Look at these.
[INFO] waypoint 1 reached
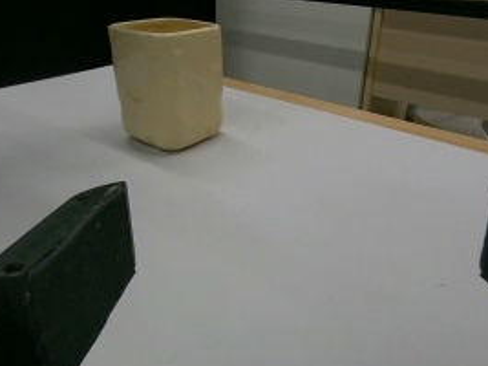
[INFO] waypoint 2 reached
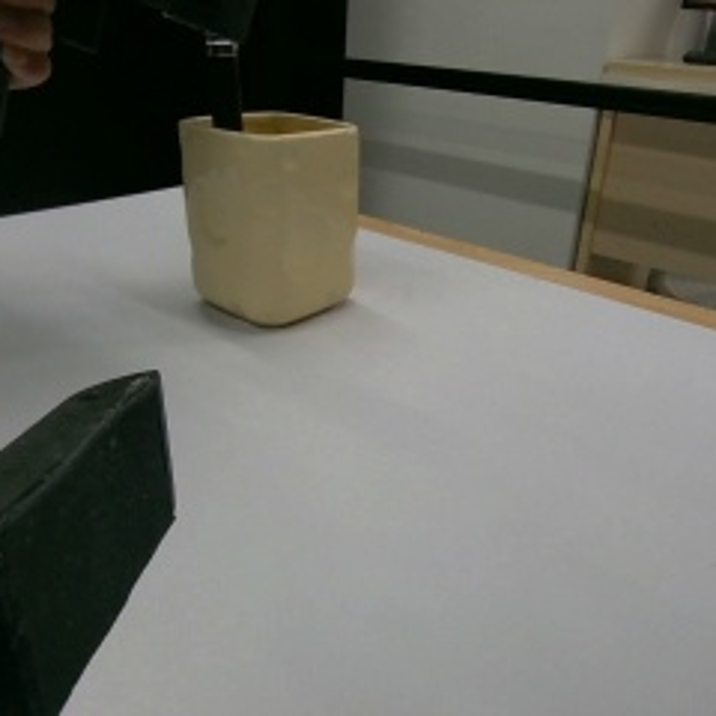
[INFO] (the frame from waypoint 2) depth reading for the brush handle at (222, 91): 37 cm
